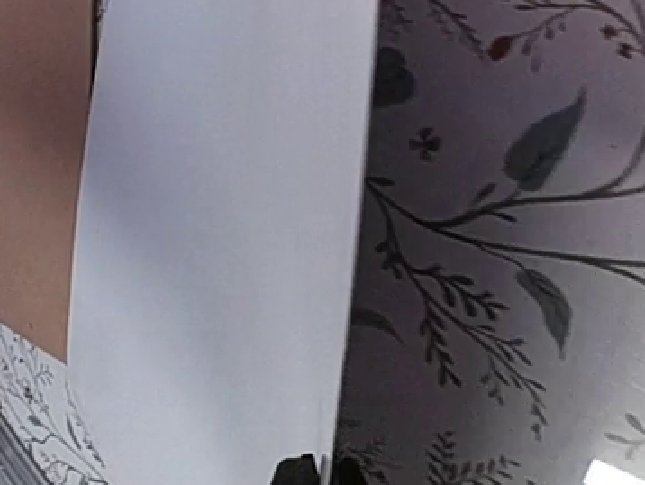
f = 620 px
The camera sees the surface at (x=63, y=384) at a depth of 0.387m.
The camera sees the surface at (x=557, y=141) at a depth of 0.158m.
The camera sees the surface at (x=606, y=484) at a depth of 0.160m.
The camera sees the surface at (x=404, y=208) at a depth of 0.194m.
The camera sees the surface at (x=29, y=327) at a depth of 0.412m.
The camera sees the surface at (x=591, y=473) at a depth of 0.163m.
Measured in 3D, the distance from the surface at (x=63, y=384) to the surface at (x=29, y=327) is 0.057m.
